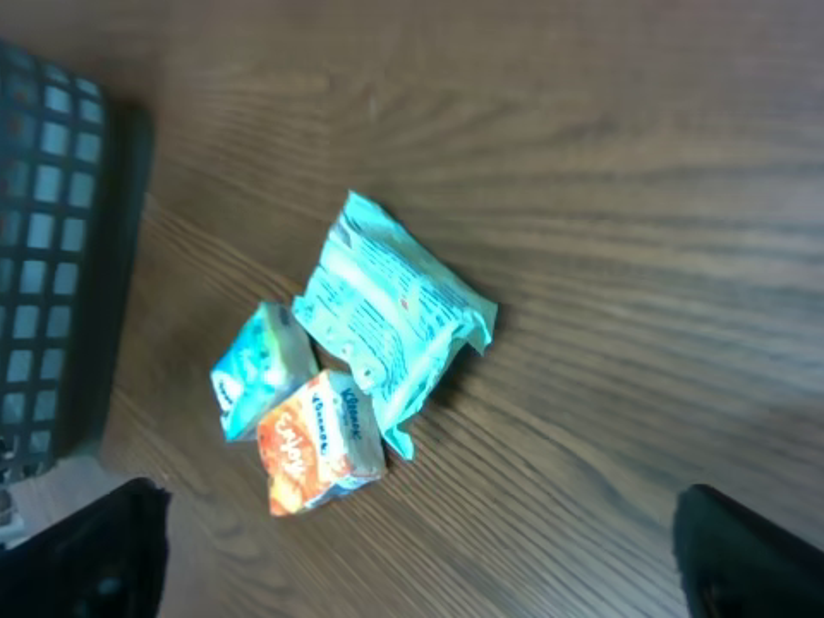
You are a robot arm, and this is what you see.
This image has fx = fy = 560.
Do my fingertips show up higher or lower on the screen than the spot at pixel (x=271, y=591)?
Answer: higher
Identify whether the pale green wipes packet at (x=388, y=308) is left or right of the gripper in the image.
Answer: left
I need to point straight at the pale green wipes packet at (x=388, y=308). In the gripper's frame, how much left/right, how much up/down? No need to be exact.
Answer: 0.02 m to the left; 0.03 m down
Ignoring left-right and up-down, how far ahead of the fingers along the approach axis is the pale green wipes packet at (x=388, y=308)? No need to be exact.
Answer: 0.15 m
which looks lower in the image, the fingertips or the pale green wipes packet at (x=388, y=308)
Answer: the fingertips
